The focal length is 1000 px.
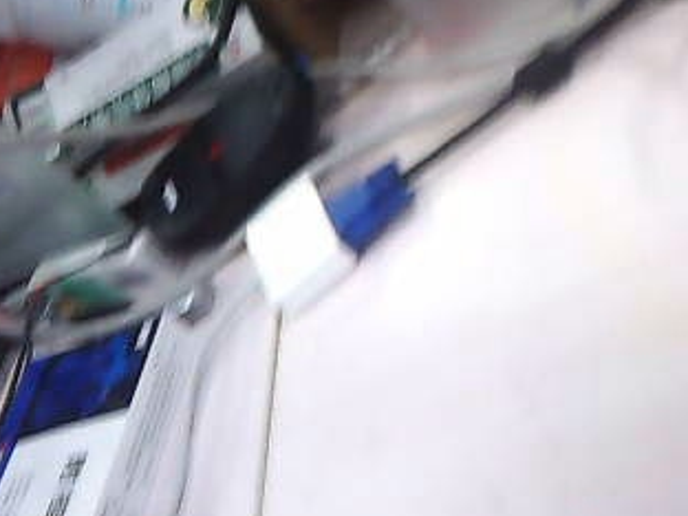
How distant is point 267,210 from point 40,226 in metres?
0.152

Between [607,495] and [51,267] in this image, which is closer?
[607,495]

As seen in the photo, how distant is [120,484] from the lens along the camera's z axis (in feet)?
1.367

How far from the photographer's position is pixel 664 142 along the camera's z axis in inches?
14.01

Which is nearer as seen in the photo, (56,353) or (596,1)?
(596,1)

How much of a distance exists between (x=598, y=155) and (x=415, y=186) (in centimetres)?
9.1

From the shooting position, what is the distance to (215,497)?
0.398 metres

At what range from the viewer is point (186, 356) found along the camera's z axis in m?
0.464

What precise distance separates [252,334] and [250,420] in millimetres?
49

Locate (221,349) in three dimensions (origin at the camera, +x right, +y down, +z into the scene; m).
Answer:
(-0.055, 0.042, 0.457)

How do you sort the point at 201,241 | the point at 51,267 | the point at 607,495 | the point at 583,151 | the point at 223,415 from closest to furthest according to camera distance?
the point at 607,495 → the point at 583,151 → the point at 223,415 → the point at 201,241 → the point at 51,267

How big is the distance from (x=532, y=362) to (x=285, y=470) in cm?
10.8

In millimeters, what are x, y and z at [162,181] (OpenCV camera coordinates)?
(-92, -39, 517)

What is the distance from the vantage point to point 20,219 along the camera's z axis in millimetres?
552

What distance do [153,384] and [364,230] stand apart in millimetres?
117

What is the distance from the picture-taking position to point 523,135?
41.2 centimetres

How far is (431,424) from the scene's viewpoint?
346 millimetres

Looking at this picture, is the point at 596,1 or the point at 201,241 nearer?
the point at 596,1

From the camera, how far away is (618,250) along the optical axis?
1.111ft

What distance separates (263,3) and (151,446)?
0.771 ft

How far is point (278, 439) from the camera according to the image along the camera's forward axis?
39.4 cm

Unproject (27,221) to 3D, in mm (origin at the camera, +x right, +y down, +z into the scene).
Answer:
(-170, -20, 554)

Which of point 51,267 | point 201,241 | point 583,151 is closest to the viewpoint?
point 583,151
